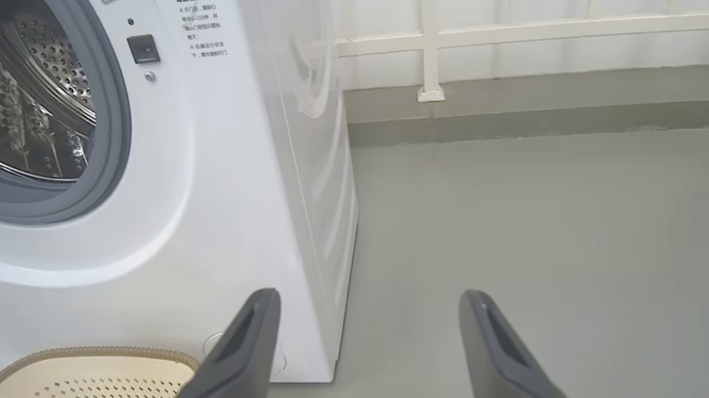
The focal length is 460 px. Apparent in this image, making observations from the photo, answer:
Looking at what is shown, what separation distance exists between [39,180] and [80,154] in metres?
0.11

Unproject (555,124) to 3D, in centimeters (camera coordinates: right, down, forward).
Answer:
(47.1, -17.4, 107.7)

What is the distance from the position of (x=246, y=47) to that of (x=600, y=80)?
1.09m

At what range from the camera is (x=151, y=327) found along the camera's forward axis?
20.99 inches

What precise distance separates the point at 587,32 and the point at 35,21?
3.583ft

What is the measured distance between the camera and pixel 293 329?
1.685ft

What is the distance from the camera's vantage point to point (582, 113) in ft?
3.45

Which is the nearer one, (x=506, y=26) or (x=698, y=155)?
(x=698, y=155)

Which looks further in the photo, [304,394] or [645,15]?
[645,15]

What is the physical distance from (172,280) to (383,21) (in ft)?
2.88

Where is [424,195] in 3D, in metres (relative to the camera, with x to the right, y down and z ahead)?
(0.140, -0.005, 0.921)

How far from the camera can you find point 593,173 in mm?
912

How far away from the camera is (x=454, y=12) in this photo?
112.7cm

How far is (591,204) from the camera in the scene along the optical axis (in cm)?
83.4

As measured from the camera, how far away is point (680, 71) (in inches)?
45.02

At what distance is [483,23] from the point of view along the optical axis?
1137 millimetres

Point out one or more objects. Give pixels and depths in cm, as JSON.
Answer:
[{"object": "white railing", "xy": [599, 22], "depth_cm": 107.1}]

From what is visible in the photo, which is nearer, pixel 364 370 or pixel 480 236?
pixel 364 370
